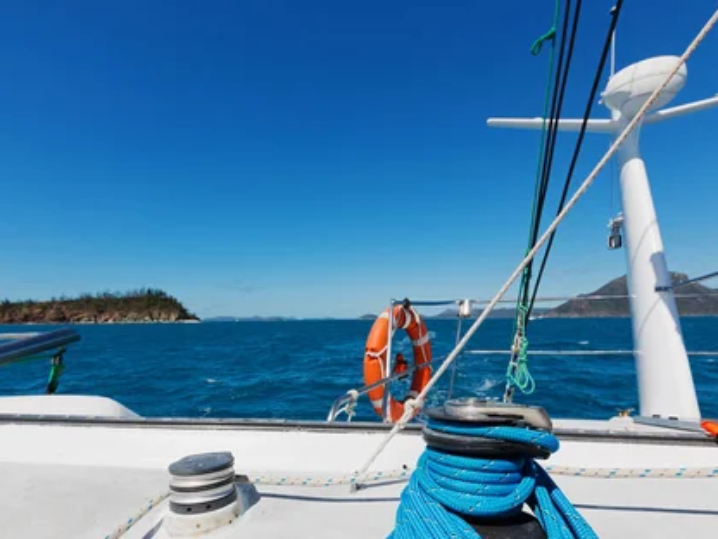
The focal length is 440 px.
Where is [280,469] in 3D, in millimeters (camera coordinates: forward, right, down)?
(2006, -363, 919)

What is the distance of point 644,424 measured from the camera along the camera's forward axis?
3023mm

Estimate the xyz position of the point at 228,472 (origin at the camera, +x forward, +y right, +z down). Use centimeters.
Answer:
(151, -45, 71)

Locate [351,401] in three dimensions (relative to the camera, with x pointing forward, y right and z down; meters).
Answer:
(3.01, -0.06, 0.91)

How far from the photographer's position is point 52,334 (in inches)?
122

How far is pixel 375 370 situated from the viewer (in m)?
4.30

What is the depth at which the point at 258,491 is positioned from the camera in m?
1.75

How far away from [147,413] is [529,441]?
26.0ft

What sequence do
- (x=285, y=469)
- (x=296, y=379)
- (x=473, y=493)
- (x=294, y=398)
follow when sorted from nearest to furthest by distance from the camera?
(x=473, y=493)
(x=285, y=469)
(x=294, y=398)
(x=296, y=379)

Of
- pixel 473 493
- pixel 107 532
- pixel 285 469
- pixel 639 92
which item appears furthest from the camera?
pixel 639 92

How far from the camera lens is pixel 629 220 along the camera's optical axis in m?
3.68

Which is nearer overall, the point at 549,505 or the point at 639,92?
the point at 549,505

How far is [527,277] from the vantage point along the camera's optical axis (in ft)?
11.9

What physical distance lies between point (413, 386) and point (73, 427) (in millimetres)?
3645

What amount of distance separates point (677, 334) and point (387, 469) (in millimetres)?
2732

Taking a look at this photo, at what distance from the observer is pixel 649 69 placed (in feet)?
11.3

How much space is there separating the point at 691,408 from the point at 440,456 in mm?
3246

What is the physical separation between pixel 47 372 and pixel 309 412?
878 centimetres

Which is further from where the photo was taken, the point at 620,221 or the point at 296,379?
the point at 296,379

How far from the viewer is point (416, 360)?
203 inches

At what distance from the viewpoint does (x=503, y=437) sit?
979 millimetres

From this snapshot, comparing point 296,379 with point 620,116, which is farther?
point 296,379

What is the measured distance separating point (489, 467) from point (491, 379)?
10.2 m
